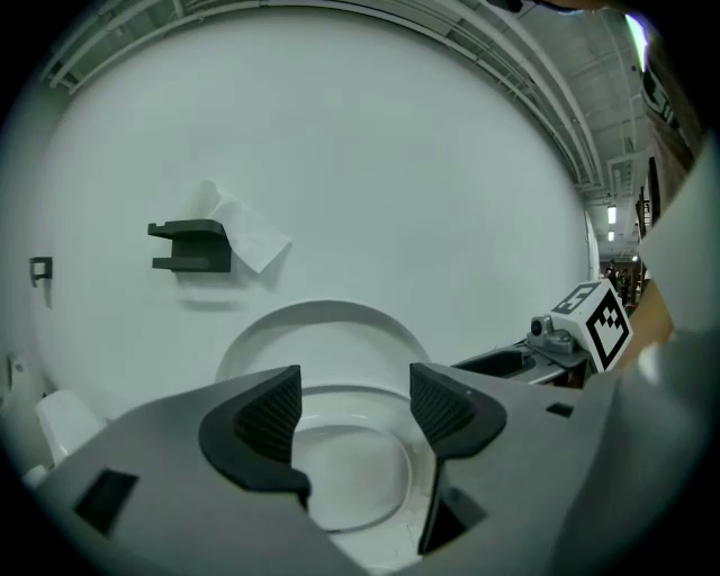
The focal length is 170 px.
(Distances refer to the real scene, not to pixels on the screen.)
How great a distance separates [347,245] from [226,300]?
32.3 cm

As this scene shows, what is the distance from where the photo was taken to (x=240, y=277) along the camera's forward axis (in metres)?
0.353

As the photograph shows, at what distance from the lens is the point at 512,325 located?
1.948 ft

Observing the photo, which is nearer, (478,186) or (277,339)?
(277,339)

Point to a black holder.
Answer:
(191,245)

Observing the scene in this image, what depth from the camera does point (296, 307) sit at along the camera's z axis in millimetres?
228

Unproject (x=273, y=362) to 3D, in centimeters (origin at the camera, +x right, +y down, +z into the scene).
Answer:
(-12.6, 11.9, 23.0)

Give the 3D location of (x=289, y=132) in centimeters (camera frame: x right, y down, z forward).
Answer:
(-18.9, -42.8, 36.2)

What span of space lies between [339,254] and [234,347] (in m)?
0.294

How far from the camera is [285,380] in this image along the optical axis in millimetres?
70

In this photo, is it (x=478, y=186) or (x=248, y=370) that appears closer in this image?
(x=248, y=370)

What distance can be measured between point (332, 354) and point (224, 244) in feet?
1.081

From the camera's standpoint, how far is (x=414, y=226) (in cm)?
46.0

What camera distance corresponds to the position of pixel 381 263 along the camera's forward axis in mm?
438

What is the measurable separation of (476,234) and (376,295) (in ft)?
1.431

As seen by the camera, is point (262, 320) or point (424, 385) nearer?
point (424, 385)

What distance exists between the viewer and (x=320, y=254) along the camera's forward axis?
1.310 ft

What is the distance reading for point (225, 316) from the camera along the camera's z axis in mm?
345
